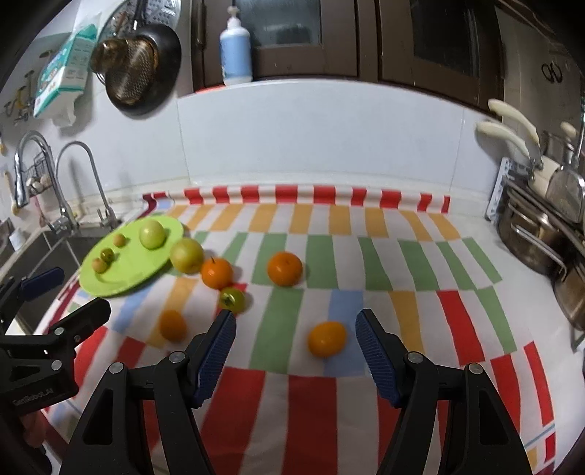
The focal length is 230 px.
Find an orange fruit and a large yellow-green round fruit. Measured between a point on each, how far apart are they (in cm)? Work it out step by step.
Orange fruit: pixel (285, 268), depth ≈ 25.4 cm
Large yellow-green round fruit: pixel (185, 251), depth ≈ 26.6 cm
Difference in the image plane ≈ 13.1 cm
Depth difference = 26.6 - 25.4 = 1.2 cm
Total distance = sqrt(difference in the image plane^2 + depth difference^2) = sqrt(13.1^2 + 1.2^2) = 13.2 cm
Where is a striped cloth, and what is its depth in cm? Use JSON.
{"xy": [283, 409], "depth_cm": 15.4}
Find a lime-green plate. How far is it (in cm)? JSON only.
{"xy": [135, 264], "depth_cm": 30.1}
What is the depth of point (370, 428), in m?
0.13
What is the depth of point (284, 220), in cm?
39.5
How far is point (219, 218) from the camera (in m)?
0.41
